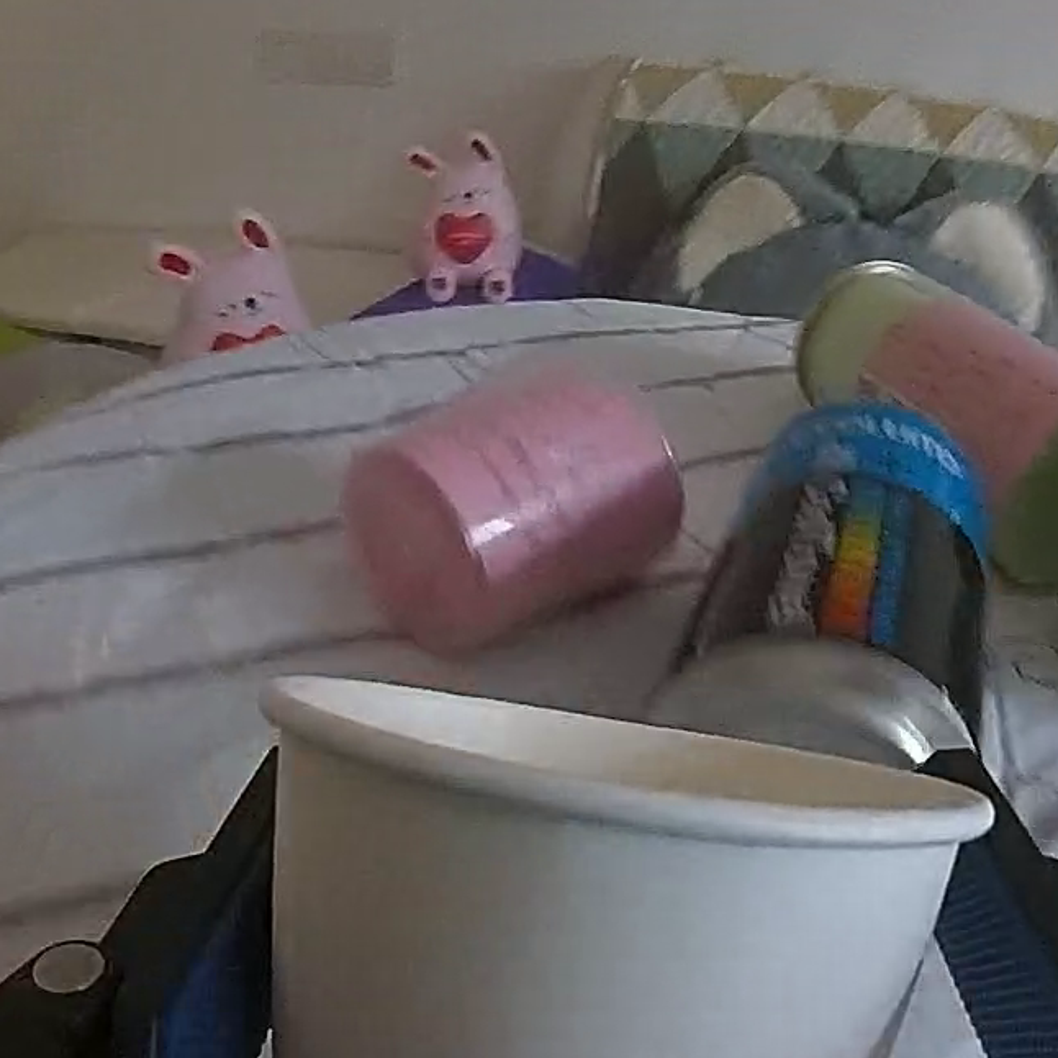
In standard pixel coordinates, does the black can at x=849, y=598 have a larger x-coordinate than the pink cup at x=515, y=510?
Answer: yes
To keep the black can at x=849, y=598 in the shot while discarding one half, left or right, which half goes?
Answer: left
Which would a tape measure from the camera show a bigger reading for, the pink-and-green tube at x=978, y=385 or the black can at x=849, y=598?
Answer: the pink-and-green tube
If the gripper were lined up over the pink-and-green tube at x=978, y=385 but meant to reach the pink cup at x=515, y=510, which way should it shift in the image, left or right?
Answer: left
